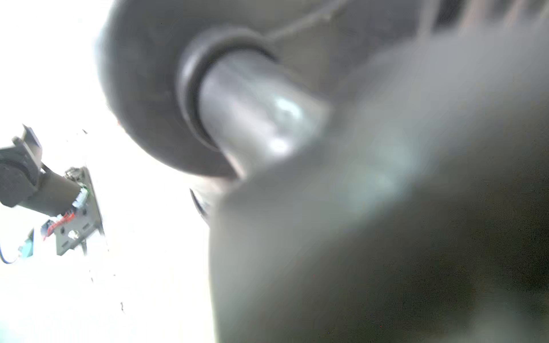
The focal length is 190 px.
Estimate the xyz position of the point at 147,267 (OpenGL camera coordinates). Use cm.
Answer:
(-16.5, -12.2, -25.7)

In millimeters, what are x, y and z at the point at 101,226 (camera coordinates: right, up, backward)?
(-281, -89, -318)

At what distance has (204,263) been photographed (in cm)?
23.8

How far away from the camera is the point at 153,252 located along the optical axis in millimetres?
266

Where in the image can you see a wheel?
(142, 98)

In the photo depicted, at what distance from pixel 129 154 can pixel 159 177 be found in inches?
5.02

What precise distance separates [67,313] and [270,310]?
1.201 feet

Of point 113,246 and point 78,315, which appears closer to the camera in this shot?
point 78,315

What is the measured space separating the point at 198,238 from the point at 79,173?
0.350m

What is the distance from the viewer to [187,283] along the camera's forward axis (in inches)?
9.06

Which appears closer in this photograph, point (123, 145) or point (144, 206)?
point (144, 206)

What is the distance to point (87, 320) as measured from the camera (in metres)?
0.240

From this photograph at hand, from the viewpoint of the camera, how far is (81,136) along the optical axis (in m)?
0.512

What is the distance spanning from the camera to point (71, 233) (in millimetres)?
310

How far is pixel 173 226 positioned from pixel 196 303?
106 millimetres

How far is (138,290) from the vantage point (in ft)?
0.799

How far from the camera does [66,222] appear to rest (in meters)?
0.326

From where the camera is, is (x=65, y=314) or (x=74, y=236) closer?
(x=65, y=314)
